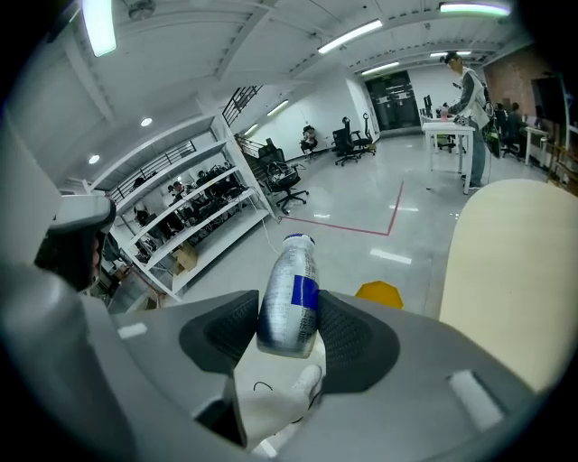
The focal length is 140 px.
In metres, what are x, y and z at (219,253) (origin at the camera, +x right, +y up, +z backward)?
(-1.008, -0.387, -1.794)

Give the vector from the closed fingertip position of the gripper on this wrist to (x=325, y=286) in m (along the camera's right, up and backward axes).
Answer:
(0.271, -0.410, -0.867)

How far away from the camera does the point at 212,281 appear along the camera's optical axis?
1543 millimetres

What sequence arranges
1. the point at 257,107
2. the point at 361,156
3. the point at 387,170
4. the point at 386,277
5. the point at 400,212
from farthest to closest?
the point at 257,107
the point at 361,156
the point at 387,170
the point at 400,212
the point at 386,277

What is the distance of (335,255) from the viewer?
1173 millimetres

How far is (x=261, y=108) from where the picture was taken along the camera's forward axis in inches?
166.72

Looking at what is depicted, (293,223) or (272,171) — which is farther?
(272,171)

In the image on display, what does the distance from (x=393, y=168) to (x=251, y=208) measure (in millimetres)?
2756

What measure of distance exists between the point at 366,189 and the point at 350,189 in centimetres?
25.3

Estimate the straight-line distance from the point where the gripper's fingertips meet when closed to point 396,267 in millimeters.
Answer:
1089

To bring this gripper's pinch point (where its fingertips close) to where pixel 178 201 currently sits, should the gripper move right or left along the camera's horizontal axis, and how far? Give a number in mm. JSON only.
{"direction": "left", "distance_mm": 1334}

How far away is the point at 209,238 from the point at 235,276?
41.34 inches

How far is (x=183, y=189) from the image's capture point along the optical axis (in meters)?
1.432

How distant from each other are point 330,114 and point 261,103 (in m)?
2.534

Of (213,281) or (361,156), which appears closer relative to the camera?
(213,281)

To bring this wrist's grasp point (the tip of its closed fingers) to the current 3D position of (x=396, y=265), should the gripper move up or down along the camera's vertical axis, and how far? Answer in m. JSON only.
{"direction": "down", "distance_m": 0.241}

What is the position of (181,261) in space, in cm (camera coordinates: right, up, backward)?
(-149.9, -48.8, -155.8)

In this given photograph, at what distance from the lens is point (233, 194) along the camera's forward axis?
1987 millimetres

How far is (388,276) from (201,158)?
2.556 m

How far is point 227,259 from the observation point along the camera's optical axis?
1.848 metres

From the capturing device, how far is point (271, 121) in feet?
16.334

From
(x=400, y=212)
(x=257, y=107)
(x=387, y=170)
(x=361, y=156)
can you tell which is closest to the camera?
(x=400, y=212)

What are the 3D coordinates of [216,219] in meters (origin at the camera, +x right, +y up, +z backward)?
(-1.329, 0.111, -2.257)

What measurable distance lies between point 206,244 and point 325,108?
5.036 metres

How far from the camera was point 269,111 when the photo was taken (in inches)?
173.98

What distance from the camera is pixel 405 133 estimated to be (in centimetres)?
383.9
